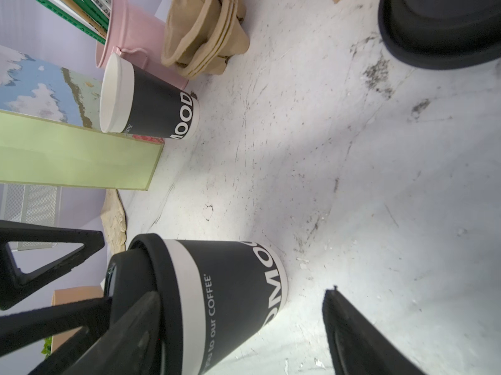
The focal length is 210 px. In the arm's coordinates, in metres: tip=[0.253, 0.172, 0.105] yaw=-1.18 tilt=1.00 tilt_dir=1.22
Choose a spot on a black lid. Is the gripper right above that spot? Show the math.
Black lid: pixel (436, 34)
Spot straight below the gripper: (332, 266)
Gap right in the picture ≈ 0.070 m
Gap up in the picture ≈ 0.124 m
Picture right, in the arm's axes = (cos(yaw), sin(yaw)) = (cos(-1.18), sin(-1.18)) = (0.381, -0.925)
Picture up, in the arm's axes = (-sin(yaw), cos(yaw)) = (0.925, 0.381)
Move = gap right × picture right + gap up × picture up = 0.070 × (0.381, -0.925) + 0.124 × (0.925, 0.381) = (0.141, -0.018) m
Target = tip + move = (0.253, 0.172) + (0.141, -0.018) = (0.394, 0.154) m
Distance to move = √(0.141² + (-0.018)²) = 0.142 m
Lined up (within 0.02 m)? 0.142 ≥ 0.02, so no
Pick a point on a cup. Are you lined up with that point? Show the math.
Cup: pixel (144, 107)
Spot straight below the gripper: (332, 266)
Gap right in the picture ≈ -0.173 m
Gap up in the picture ≈ 0.153 m
Picture right, in the arm's axes = (cos(yaw), sin(yaw)) = (cos(-1.18), sin(-1.18)) = (0.381, -0.925)
Picture up, in the arm's axes = (-sin(yaw), cos(yaw)) = (0.925, 0.381)
Move = gap right × picture right + gap up × picture up = -0.173 × (0.381, -0.925) + 0.153 × (0.925, 0.381) = (0.076, 0.218) m
Target = tip + move = (0.253, 0.172) + (0.076, 0.218) = (0.329, 0.390) m
Distance to move = √(0.076² + 0.218²) = 0.231 m
Lined up (within 0.02 m)? 0.231 ≥ 0.02, so no
